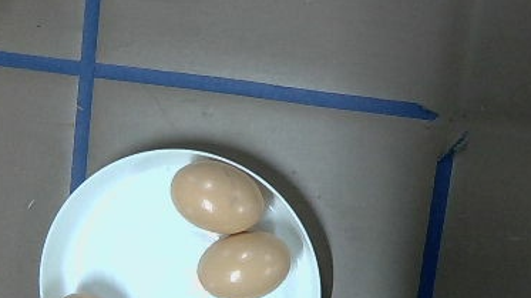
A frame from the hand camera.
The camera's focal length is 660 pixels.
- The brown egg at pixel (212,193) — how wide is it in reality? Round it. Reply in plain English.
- Width-wise, the brown egg at pixel (212,193) comes in at 4 centimetres.
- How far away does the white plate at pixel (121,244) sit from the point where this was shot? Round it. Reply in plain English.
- The range from the camera to the white plate at pixel (121,244) is 44 centimetres.
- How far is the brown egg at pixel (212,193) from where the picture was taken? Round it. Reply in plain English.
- From the lens, the brown egg at pixel (212,193) is about 40 centimetres away.
